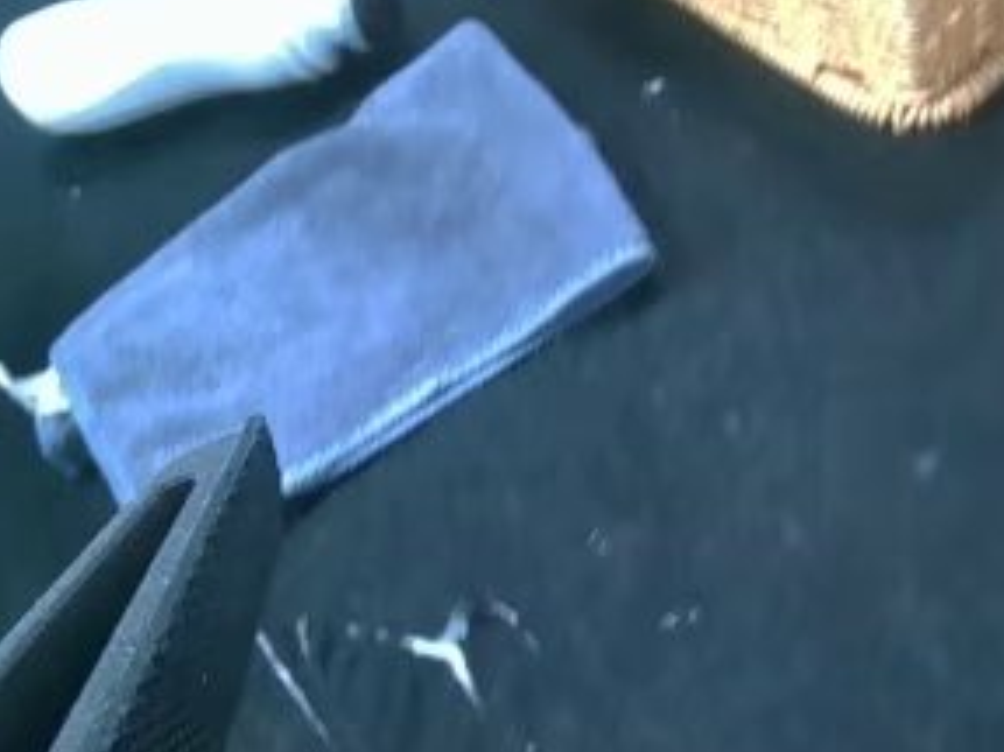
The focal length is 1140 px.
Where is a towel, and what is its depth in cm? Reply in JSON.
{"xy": [369, 285], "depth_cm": 33.4}
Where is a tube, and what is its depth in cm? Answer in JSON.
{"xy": [176, 43], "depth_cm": 39.4}
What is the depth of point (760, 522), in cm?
29.1
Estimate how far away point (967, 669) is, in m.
0.262
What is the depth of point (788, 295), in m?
0.316
